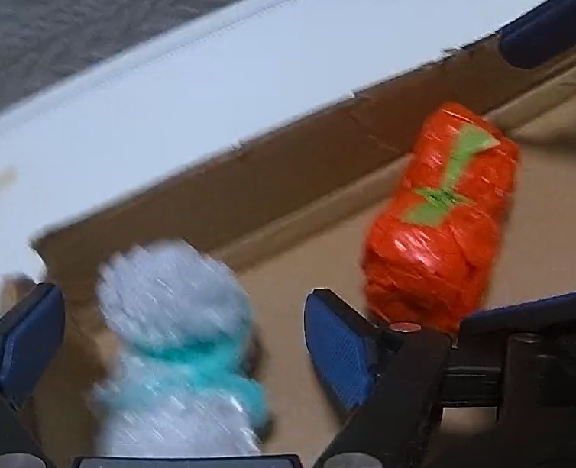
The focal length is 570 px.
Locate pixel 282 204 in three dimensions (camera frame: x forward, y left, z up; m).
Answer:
(0.191, 0.002, 0.010)

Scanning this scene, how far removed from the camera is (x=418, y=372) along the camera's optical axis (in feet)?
0.296

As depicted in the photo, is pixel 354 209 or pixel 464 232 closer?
pixel 464 232

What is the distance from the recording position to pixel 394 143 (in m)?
0.197

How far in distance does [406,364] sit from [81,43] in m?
0.913

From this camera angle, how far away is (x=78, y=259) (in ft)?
0.562

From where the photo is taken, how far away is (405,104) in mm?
190

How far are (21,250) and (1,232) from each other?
1.8 cm

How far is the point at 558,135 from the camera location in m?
0.205

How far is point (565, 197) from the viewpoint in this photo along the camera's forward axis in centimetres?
18.9

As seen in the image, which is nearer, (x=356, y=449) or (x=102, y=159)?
(x=356, y=449)

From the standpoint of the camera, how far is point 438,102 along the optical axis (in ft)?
0.639

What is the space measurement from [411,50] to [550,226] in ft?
0.393

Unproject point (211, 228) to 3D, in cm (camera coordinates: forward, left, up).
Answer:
(18.2, 2.4, 0.2)

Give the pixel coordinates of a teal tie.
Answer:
(179, 362)

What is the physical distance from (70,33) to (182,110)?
704 millimetres

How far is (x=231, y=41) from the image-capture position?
0.960 feet

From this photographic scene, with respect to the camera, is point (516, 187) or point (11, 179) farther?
point (11, 179)
